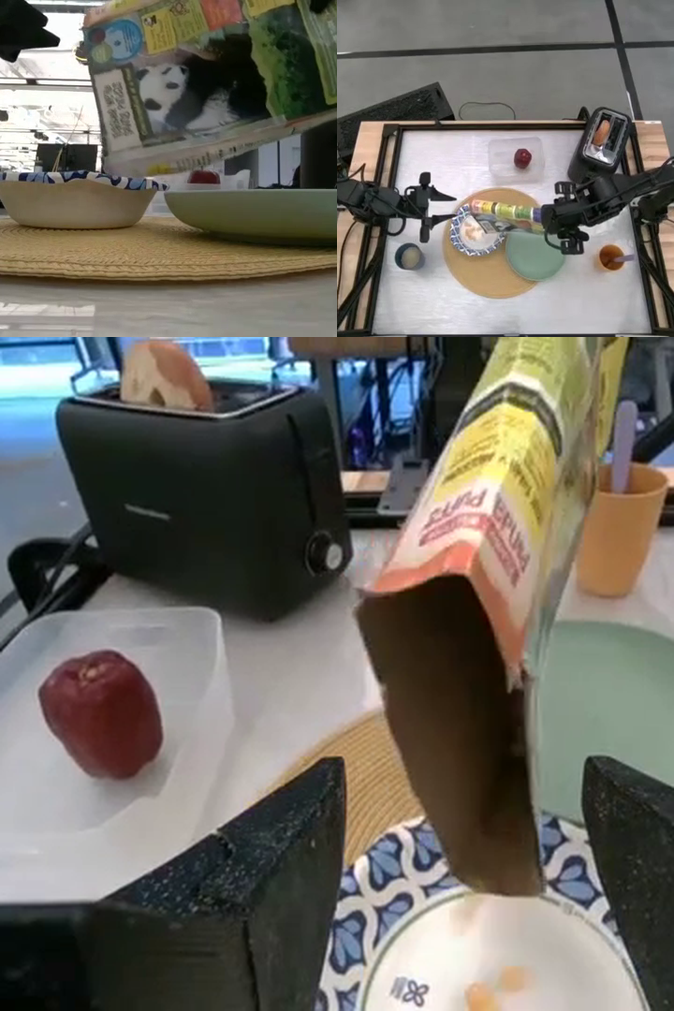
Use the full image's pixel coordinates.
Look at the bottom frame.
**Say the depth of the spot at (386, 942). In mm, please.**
About 297 millimeters from the camera.

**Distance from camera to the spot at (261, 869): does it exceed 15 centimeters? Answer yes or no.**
No

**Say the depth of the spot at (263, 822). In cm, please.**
8.0 centimeters.

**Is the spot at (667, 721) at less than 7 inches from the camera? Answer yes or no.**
No

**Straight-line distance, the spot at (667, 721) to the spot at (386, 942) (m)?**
About 0.244 meters apart.

